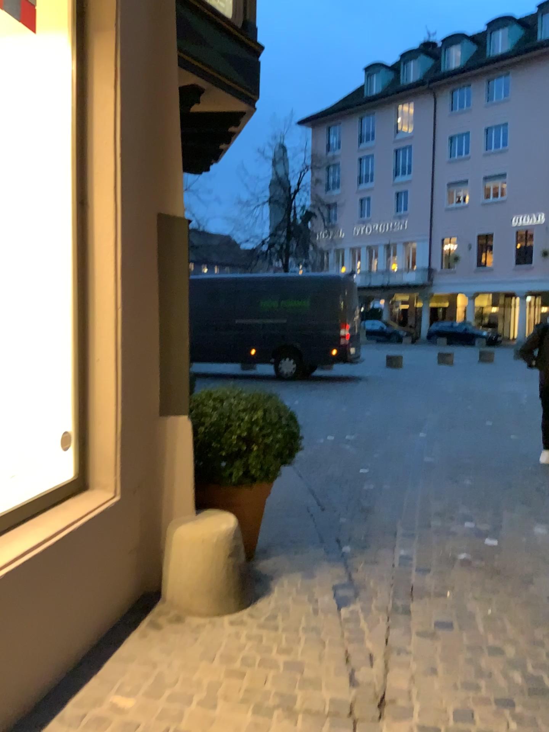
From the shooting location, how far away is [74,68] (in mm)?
2531

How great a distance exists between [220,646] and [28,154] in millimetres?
2237

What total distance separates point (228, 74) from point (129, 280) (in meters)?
2.38

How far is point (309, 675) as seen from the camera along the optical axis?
2.40 meters

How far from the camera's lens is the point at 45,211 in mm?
2602

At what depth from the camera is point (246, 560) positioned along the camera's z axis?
3.11 meters

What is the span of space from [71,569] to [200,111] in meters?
3.46

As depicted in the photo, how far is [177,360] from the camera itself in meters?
3.09

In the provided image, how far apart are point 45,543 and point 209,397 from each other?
4.80ft

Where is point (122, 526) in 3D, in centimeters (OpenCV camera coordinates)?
(-68, 76, 277)

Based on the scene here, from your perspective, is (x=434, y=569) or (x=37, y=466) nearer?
(x=37, y=466)

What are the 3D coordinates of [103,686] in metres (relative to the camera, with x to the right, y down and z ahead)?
(-0.62, 1.20, 2.24)

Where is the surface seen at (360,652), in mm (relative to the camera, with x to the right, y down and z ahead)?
(367, 1243, 2580)

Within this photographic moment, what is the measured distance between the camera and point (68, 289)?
2.59 m

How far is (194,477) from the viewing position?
343cm

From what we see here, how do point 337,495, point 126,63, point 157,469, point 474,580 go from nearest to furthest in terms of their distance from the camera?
point 126,63
point 157,469
point 474,580
point 337,495

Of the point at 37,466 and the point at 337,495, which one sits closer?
the point at 37,466

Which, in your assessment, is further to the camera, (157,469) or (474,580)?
(474,580)

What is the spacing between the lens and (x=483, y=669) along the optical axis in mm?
2438

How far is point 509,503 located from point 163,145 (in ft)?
11.8

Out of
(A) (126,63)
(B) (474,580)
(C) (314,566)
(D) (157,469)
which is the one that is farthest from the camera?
(C) (314,566)

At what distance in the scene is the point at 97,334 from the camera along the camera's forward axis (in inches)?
104

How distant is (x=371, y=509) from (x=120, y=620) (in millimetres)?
2307
